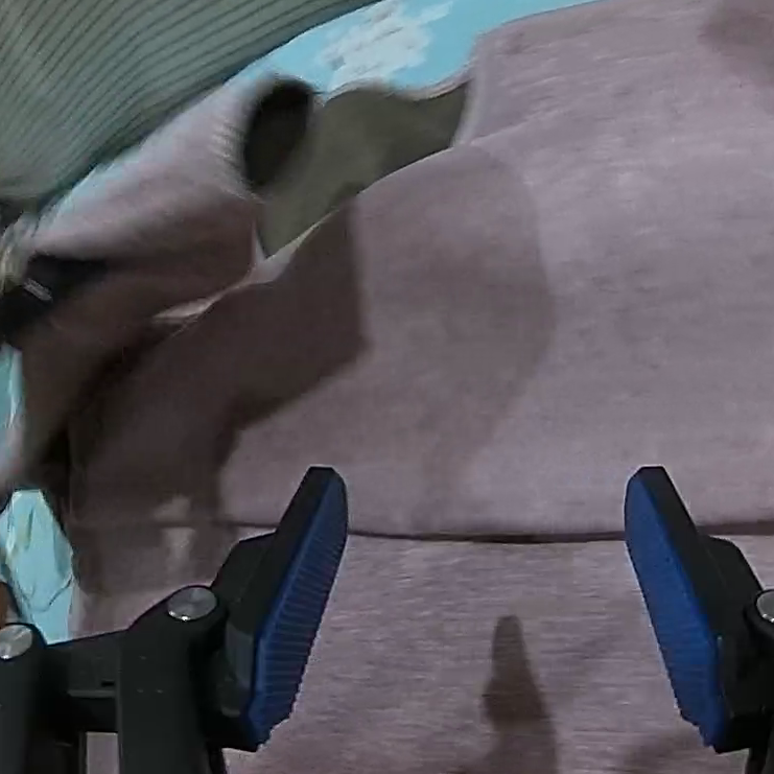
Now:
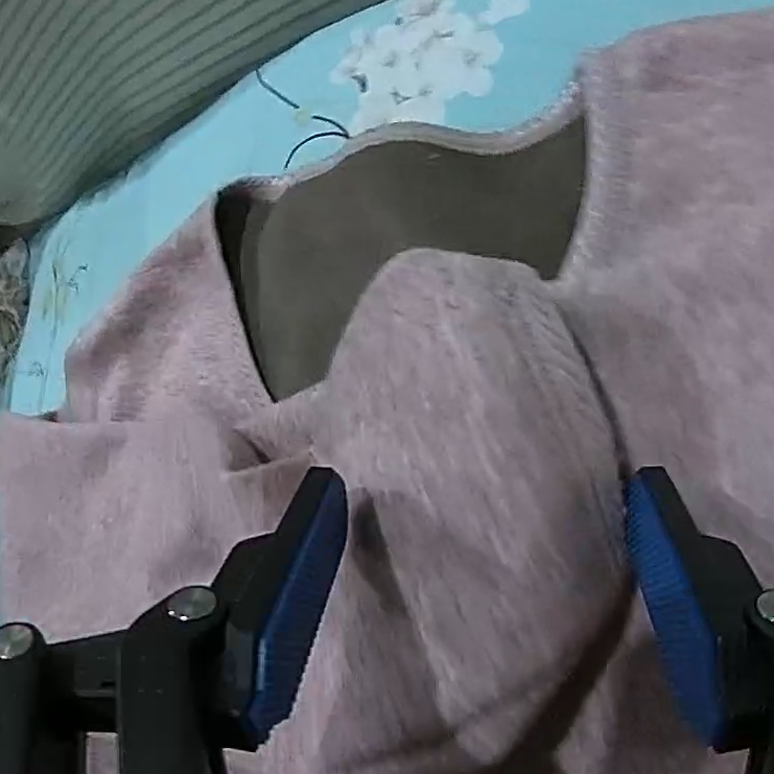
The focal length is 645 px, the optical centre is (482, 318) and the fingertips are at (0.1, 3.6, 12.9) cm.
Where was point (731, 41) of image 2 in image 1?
[559, 22]
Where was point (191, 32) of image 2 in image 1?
[209, 32]
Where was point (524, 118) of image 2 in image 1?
[444, 77]
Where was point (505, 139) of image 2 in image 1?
[432, 89]
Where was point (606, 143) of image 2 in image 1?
[482, 85]
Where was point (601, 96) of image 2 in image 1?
[481, 59]
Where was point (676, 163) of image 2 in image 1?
[521, 93]
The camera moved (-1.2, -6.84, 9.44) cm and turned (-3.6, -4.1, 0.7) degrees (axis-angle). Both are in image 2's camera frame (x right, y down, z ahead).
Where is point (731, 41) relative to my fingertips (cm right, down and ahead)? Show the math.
In image 1: (559, 22)
Lens distortion: too large to triangulate
Depth: about 13.2 cm
Right of the camera: about 5.8 cm
Down from the camera: about -6.4 cm
From the fingertips = (right, down, depth) - fingertips = (5.8, -6.4, 13.2) - (0.1, 3.6, 12.9) = (5.7, -10.0, 0.3) cm
If I closed now, would that point be between the fingertips? no
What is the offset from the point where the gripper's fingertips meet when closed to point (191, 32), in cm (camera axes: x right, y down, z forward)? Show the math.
In image 1: (209, 32)
Lens distortion: too large to triangulate
Depth: about 24.6 cm
Right of the camera: about -13.0 cm
Down from the camera: about -12.7 cm
From the fingertips = (right, down, depth) - fingertips = (-13.0, -12.7, 24.6) - (0.1, 3.6, 12.9) = (-13.1, -16.3, 11.7) cm
If I closed now, would that point be between the fingertips? no
